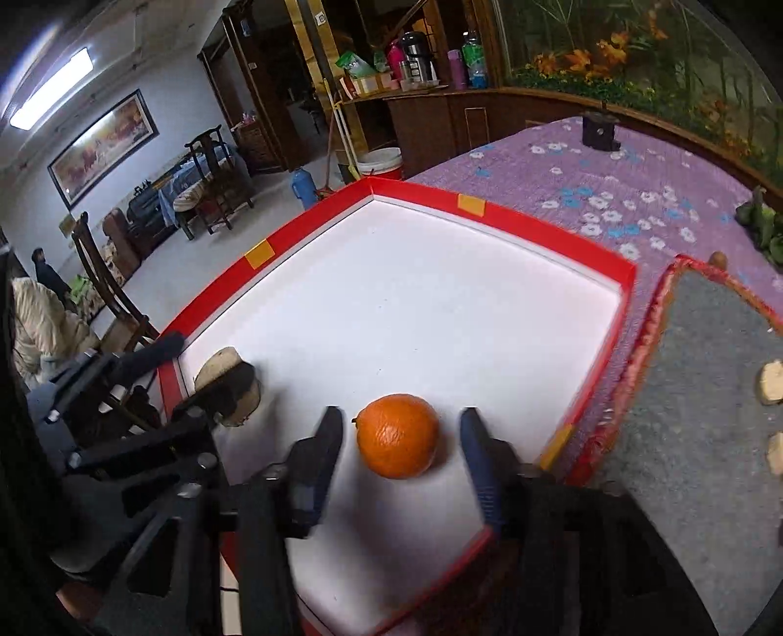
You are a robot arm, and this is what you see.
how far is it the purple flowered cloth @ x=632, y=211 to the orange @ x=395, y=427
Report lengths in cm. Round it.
33 cm

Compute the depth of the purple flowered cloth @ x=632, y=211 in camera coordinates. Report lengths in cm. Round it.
23 cm

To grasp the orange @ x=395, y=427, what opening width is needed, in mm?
31 mm

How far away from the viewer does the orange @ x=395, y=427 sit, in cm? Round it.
11 cm

